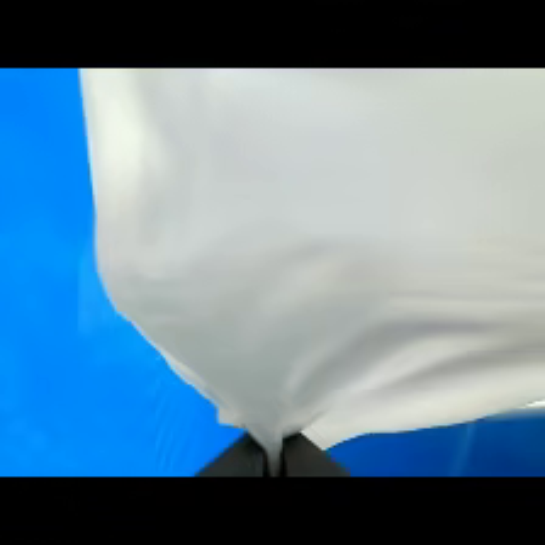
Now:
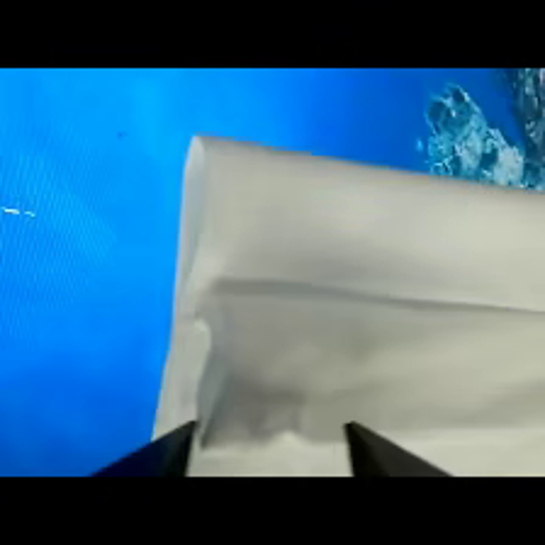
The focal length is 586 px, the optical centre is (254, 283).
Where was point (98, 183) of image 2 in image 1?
out of view
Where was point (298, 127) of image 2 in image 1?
out of view
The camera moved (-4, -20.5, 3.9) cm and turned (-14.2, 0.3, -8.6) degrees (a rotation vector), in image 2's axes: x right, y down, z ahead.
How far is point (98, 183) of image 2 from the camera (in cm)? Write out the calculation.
Match in image 1: out of view, so can't triangulate
Depth ≈ 17.3 cm
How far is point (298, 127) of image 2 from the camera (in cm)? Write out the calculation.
Match in image 1: out of view, so can't triangulate
Depth ≈ 19.4 cm
